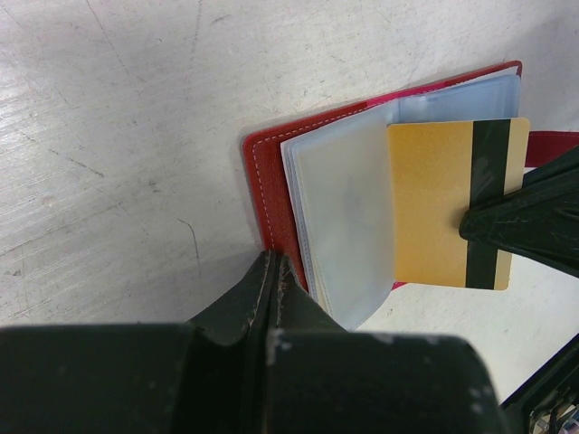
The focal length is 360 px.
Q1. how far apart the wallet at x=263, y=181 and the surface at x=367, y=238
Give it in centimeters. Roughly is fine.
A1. About 6cm.

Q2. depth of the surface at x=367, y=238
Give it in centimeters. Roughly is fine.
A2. Close to 17cm.

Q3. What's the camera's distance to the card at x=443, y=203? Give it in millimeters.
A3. 160mm.

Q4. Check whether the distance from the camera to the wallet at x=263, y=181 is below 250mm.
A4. Yes

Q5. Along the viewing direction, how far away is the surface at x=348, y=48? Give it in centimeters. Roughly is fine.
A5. It's roughly 14cm from the lens.

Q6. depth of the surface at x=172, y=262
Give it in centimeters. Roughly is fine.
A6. 13cm.

